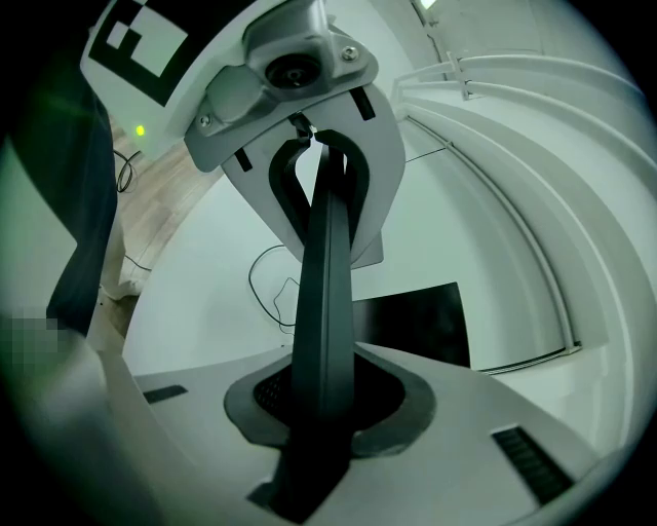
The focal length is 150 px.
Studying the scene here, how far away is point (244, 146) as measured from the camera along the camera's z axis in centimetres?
6.3

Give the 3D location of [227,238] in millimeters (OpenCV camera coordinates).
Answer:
(-290, -72, 390)

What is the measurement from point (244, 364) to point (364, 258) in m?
0.625

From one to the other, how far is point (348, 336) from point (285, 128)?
0.104 metres

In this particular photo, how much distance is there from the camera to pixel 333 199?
94 mm

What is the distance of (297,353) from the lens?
6.3 centimetres

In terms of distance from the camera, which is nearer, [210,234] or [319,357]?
[319,357]

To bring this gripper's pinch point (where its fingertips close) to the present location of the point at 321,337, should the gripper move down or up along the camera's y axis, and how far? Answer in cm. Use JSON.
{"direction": "up", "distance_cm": 2.1}

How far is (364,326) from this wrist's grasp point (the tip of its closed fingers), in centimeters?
28.9

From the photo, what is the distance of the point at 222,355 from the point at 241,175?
0.419 m

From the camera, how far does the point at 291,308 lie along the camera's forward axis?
509mm

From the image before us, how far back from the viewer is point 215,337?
306mm

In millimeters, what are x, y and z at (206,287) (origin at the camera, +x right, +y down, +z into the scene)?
(-303, 57, 323)

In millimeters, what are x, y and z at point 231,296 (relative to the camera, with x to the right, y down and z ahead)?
(-261, 86, 368)

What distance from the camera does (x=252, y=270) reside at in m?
0.431

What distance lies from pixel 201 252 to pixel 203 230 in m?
0.060

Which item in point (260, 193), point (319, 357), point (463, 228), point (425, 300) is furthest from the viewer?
point (463, 228)

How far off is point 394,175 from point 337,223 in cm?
4.6

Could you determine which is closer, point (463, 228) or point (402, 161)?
point (402, 161)

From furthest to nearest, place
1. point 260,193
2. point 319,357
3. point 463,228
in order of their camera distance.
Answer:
1. point 463,228
2. point 260,193
3. point 319,357

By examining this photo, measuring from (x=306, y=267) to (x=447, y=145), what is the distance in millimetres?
1893

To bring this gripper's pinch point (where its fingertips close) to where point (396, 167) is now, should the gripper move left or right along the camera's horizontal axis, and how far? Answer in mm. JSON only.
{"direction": "right", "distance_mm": 42}

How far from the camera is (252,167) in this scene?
0.234 ft

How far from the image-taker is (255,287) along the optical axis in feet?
1.402

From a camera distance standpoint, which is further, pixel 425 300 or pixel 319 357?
pixel 425 300

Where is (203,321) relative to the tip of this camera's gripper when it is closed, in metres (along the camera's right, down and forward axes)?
(-0.292, 0.082, 0.190)

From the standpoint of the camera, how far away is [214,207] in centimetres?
37.1
